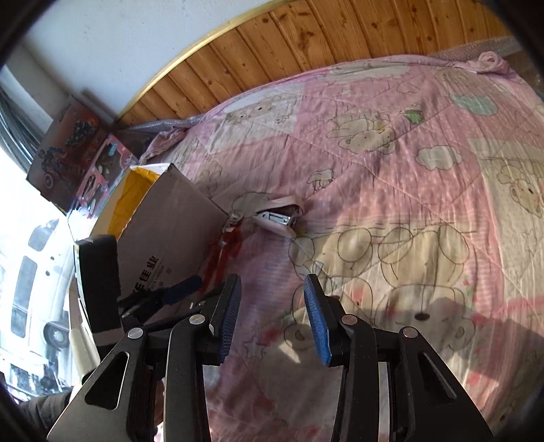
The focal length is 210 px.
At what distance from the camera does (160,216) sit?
0.221 metres

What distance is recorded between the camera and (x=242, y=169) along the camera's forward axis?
347 millimetres

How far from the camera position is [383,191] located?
20.5 cm

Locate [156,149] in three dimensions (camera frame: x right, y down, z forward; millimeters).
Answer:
(-367, -248, 578)

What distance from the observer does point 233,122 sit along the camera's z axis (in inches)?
18.73

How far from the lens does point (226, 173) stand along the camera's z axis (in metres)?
0.368

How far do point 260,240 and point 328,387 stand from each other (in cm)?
18.0

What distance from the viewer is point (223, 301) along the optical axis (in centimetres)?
9.2

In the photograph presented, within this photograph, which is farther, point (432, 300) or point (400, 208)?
point (400, 208)

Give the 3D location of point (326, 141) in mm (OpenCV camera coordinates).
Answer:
(85, -125, 287)

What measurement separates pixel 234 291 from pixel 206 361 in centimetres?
4.4

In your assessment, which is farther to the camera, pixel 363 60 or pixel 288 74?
pixel 288 74

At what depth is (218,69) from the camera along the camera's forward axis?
1.482 ft

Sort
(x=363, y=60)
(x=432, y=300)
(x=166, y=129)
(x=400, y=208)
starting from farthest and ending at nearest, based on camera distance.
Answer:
(x=166, y=129) → (x=363, y=60) → (x=400, y=208) → (x=432, y=300)

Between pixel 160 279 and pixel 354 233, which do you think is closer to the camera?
pixel 354 233

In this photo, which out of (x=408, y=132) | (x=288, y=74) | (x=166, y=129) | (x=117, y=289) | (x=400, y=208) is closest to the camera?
(x=117, y=289)

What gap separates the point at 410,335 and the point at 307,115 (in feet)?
1.231

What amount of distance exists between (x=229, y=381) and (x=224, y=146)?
42.9cm

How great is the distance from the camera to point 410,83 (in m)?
0.266

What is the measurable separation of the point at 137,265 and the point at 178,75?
0.583 meters

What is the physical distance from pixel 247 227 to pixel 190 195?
0.084 metres

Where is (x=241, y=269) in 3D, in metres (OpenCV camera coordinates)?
(-0.033, 0.052, 0.246)

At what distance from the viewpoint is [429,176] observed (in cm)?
18.2
